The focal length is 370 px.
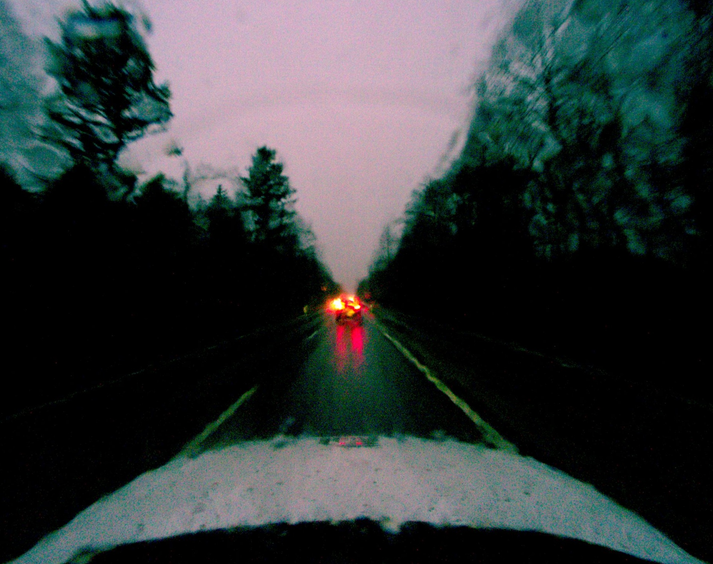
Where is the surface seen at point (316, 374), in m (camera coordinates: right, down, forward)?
(-0.83, 1.90, 7.47)

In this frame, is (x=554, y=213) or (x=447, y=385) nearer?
(x=447, y=385)

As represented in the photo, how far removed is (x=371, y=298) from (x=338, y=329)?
2628cm

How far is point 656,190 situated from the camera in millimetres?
12013

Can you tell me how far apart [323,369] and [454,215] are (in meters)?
24.4

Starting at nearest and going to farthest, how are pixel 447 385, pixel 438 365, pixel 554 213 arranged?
pixel 447 385 < pixel 438 365 < pixel 554 213

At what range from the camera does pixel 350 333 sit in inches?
921

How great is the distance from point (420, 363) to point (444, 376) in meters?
1.53

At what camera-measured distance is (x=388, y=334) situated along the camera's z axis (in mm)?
16283

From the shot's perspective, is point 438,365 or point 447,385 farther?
point 438,365

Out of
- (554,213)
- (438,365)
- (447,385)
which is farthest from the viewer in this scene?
(554,213)

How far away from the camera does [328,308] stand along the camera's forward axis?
2346 cm

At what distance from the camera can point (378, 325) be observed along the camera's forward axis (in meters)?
21.5

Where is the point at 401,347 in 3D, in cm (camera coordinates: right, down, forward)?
(139, 204, 1130)

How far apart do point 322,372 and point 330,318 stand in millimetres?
15921

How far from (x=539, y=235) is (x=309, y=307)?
34741 millimetres

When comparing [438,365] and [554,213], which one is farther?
[554,213]

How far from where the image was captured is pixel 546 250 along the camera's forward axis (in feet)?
58.4

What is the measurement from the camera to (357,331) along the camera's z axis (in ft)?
76.6

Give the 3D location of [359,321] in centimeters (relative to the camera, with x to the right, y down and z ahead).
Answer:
(19, 260, 2340)

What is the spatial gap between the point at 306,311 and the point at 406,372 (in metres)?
42.5

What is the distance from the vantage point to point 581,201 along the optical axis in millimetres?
14218

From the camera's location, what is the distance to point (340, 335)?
2328 cm
